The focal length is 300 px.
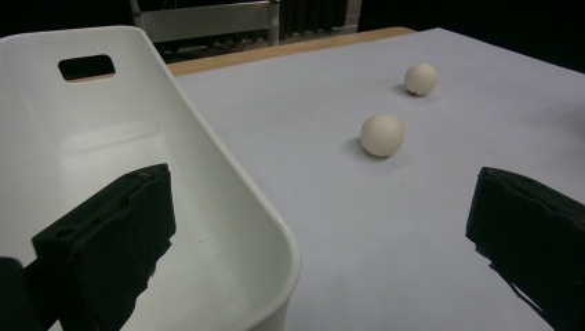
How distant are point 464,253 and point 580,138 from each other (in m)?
0.257

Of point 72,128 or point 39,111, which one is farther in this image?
point 72,128

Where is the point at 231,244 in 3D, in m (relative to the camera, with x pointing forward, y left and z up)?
(0.187, 0.038, -0.049)

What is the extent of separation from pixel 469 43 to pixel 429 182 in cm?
46.9

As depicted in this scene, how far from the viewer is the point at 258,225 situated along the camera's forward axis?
12.3 centimetres

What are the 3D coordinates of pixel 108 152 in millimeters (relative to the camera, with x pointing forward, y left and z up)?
(272, 168, 12)

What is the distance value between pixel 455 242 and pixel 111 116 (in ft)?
1.041

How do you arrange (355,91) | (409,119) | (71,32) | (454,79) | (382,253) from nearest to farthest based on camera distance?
1. (382,253)
2. (71,32)
3. (409,119)
4. (355,91)
5. (454,79)

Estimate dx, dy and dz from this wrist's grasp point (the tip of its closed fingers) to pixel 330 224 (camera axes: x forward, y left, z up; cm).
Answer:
(11.0, -1.9, -3.6)

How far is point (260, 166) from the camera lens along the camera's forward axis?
10.59 inches

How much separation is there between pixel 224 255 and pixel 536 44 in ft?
2.693

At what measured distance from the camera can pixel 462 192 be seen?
258mm

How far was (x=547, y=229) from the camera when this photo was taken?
0.212ft

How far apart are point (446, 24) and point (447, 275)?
88.1 cm

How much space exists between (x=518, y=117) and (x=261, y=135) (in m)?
0.317

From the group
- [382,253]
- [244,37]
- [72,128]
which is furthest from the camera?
[244,37]

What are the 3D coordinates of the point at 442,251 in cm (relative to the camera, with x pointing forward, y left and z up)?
(21.0, -10.5, -6.0)

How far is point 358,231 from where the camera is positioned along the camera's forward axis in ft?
0.723

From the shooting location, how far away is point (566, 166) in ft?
0.968

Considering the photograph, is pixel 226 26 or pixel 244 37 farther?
pixel 244 37

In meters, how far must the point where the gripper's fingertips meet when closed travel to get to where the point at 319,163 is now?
0.165

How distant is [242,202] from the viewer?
131 millimetres

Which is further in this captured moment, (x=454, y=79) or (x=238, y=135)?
(x=454, y=79)

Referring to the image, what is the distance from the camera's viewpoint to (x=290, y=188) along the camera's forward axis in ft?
0.819

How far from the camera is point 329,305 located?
177 mm

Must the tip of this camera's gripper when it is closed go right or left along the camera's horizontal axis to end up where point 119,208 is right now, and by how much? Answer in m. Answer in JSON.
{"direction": "left", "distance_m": 0.048}

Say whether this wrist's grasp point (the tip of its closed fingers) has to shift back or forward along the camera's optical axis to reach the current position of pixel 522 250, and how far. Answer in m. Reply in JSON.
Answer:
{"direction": "back", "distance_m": 0.043}
